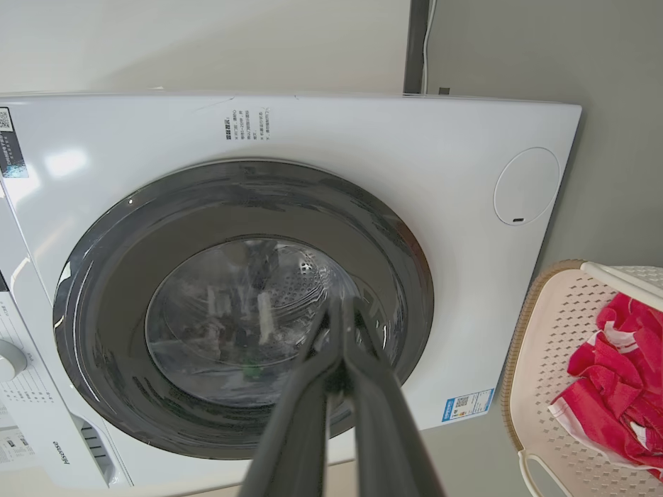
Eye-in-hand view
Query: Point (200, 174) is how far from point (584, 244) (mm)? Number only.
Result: 479
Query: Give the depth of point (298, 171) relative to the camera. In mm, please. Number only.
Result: 382
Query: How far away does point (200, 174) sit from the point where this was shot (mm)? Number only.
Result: 366
